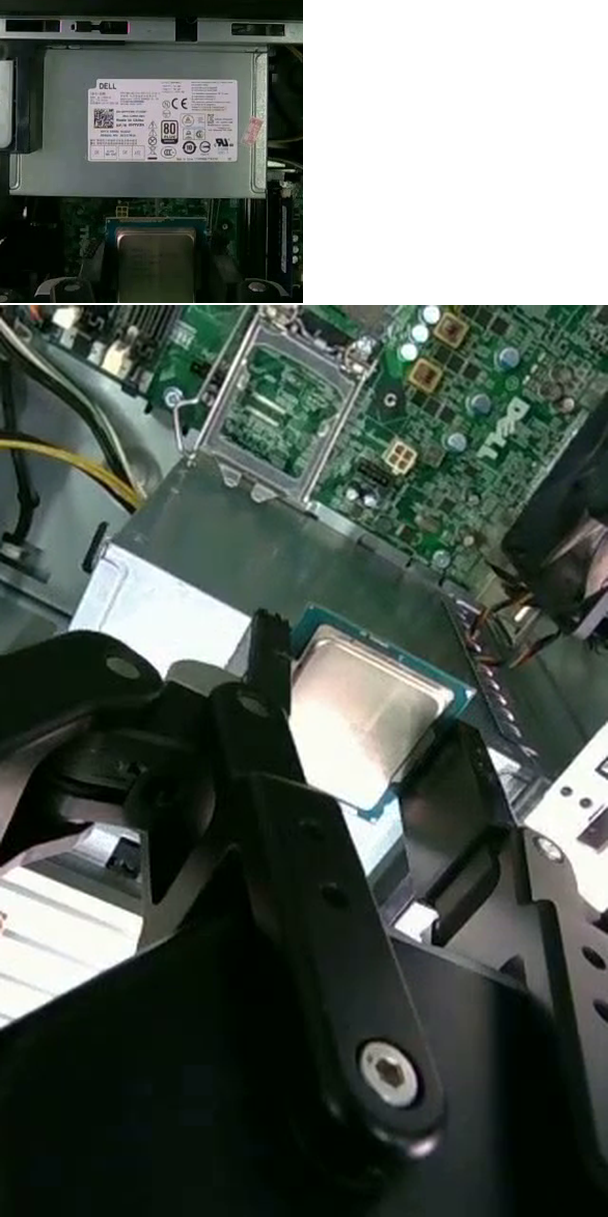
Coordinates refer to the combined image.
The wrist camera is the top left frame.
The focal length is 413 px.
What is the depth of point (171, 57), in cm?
21.3
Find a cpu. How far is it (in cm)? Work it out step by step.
Location: (155, 264)
Opposite edges: (118, 272), (194, 272)
Apparent size = 194 − 118 = 76 px
Physical size ≈ 2.8 cm
Distance from the camera = focal length × physical size ÷ apparent size = 413 × 2.8 ÷ 76 = 15.2 cm
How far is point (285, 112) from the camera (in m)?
0.367
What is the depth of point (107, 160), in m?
0.213
